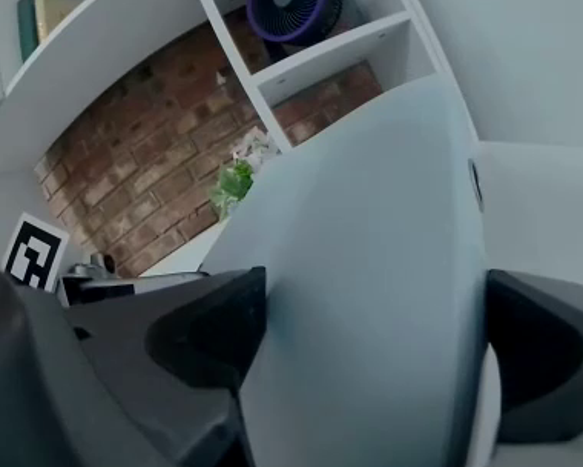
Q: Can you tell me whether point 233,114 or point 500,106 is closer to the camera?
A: That would be point 500,106.
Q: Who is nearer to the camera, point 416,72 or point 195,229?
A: That's point 416,72.
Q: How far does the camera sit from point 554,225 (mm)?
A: I'd say 129 millimeters.
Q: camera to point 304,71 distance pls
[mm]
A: Its depth is about 300 millimeters.
